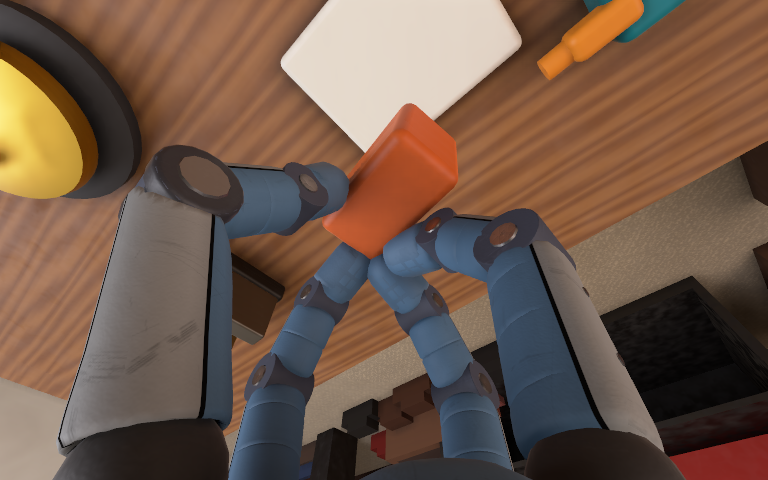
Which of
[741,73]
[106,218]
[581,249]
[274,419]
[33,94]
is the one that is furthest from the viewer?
[581,249]

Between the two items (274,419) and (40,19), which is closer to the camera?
(274,419)

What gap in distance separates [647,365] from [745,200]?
897 millimetres

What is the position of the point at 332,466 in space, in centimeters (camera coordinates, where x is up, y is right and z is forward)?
(-138.9, -31.6, 206.1)

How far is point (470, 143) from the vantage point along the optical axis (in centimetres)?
29.3

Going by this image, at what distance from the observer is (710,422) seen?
1.097 m

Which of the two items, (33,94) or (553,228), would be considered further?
(553,228)

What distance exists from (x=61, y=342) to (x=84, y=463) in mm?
638

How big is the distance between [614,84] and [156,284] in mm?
327

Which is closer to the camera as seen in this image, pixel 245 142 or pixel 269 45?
pixel 269 45

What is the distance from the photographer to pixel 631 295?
4.634 ft

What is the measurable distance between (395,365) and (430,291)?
175.6 cm

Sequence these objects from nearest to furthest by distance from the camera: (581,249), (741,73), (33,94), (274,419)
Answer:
1. (274,419)
2. (33,94)
3. (741,73)
4. (581,249)

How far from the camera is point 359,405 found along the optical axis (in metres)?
2.023

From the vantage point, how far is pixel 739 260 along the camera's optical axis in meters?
1.284

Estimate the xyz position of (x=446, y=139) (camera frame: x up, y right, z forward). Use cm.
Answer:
(3.9, 2.4, 12.9)

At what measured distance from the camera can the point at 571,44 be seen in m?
0.214

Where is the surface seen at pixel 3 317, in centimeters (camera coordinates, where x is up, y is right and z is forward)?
(-10.5, -51.6, 45.6)

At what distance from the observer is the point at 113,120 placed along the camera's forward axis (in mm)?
272

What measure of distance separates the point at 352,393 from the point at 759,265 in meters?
1.927

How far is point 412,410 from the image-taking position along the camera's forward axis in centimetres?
177.3

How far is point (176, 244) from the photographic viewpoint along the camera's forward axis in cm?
5.5

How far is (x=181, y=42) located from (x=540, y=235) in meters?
0.296
